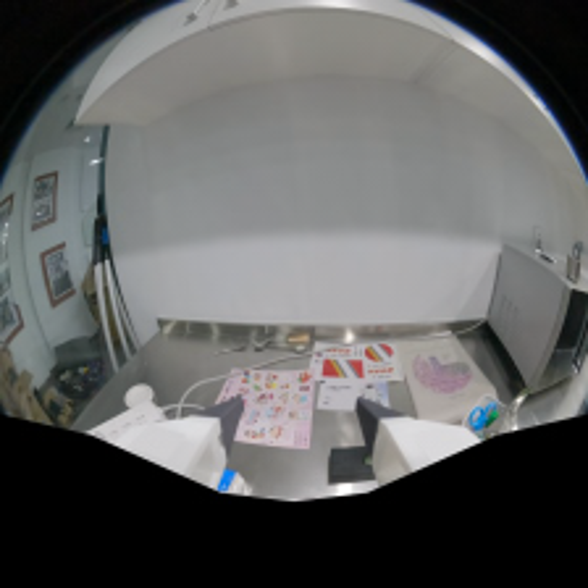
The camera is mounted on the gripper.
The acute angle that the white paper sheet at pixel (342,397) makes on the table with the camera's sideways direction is 4°.
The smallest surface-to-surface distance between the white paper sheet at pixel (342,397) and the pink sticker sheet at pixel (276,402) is 1 cm.
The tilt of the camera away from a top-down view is 67°.
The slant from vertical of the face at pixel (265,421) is 90°.
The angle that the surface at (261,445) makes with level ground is 0°.
